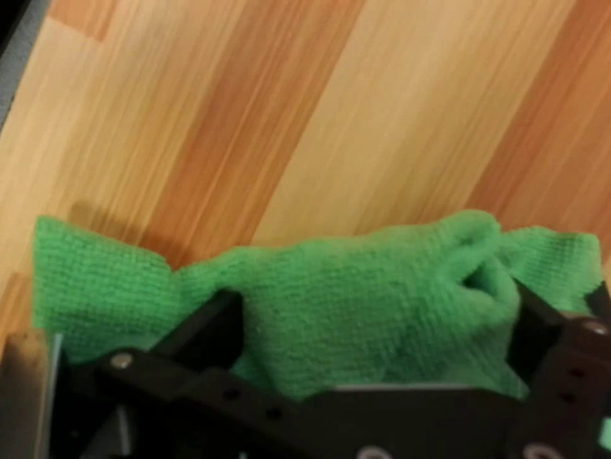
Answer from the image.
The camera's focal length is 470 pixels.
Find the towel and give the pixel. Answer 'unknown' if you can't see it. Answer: [330, 299]
